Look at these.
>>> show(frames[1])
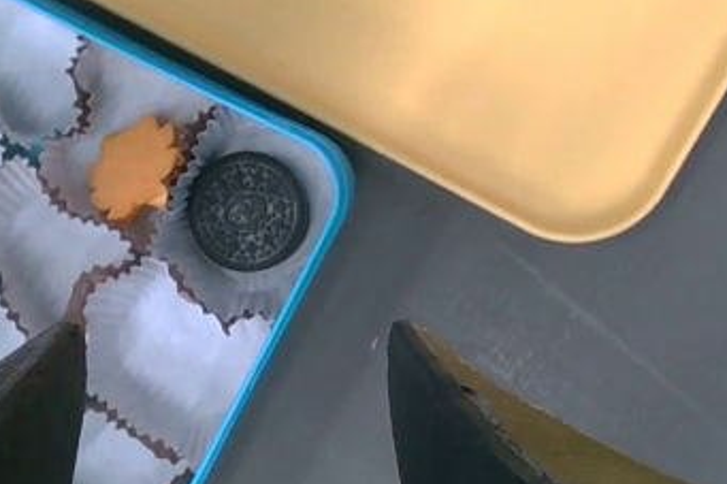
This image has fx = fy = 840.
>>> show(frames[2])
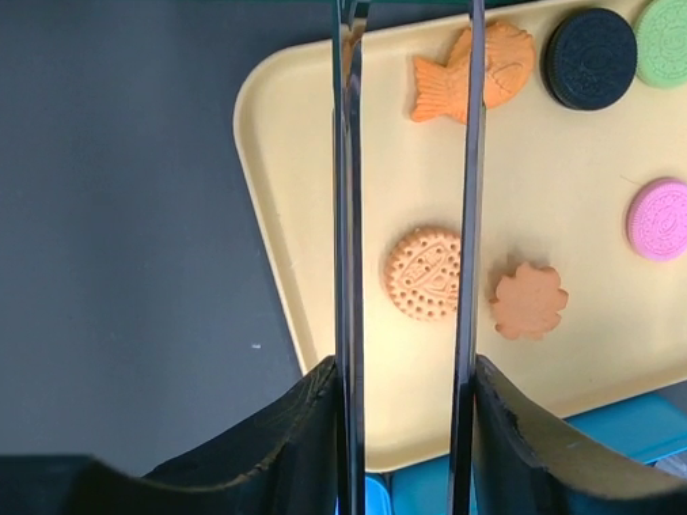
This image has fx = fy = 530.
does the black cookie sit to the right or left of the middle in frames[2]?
right
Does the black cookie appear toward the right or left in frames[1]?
left
